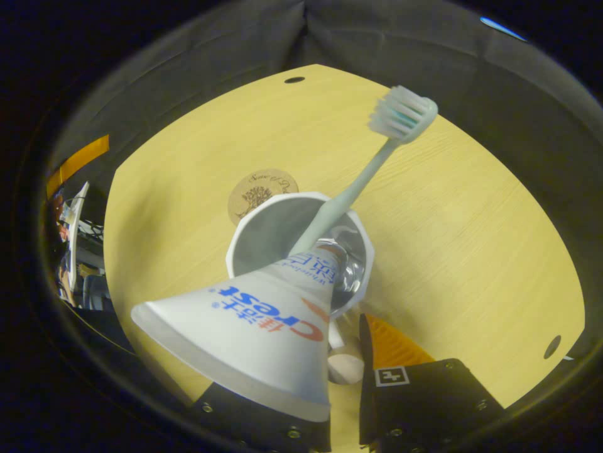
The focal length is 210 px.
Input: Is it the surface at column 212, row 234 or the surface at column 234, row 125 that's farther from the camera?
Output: The surface at column 234, row 125
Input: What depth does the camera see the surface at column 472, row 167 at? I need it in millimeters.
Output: Roughly 236mm
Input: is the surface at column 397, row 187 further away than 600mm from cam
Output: No
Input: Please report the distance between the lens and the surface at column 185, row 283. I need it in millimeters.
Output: Roughly 257mm
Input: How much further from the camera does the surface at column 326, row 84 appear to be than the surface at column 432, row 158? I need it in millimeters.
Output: Roughly 176mm
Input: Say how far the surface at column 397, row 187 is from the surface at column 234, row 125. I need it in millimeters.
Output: Roughly 393mm
